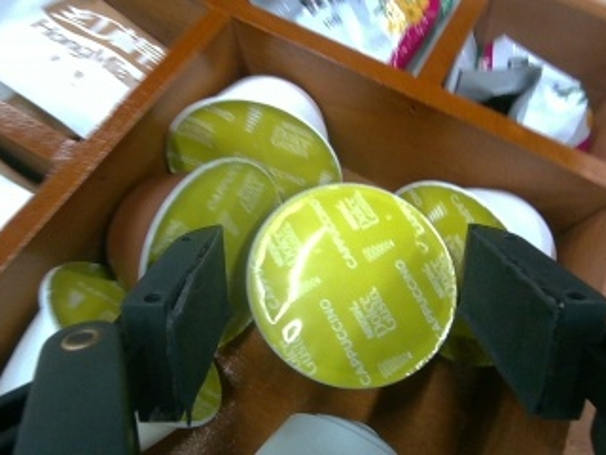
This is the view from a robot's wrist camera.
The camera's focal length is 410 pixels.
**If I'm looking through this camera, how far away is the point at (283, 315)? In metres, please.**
Approx. 0.099 metres

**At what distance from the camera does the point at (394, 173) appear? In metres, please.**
Approx. 0.141 metres

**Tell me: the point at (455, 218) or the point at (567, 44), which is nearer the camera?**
The point at (455, 218)

